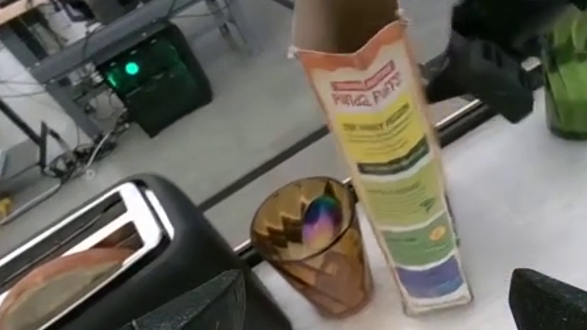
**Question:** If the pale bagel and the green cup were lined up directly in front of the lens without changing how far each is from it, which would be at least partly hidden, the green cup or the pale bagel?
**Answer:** the green cup

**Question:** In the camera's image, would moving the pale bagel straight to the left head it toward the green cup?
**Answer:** no

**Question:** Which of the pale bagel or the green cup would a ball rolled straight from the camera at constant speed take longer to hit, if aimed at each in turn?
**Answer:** the green cup

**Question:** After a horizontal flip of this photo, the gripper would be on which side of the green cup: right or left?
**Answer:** right

